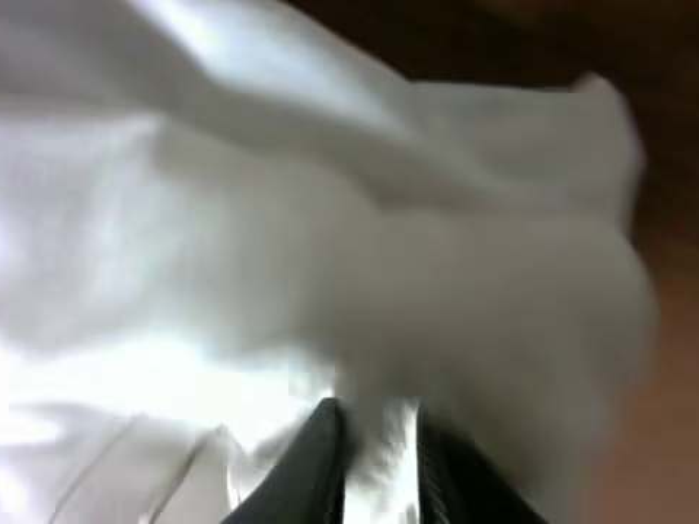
[request] How far are pixel column 321, row 332 and pixel column 479, row 45 from each other, in inches? Number only.
[reply] 2.6
[request] How far does the camera sit from pixel column 252, row 219, in inches? Number only.
[reply] 4.1
[request] depth from camera for pixel column 446, row 347
Report lengths in inches. Number only.
[reply] 3.9
[request] What's the range from the camera to pixel column 321, row 332, in inches? Number only.
[reply] 4.1
[request] What's the camera depth reading for pixel column 479, row 45, in inches? Number only.
[reply] 3.5
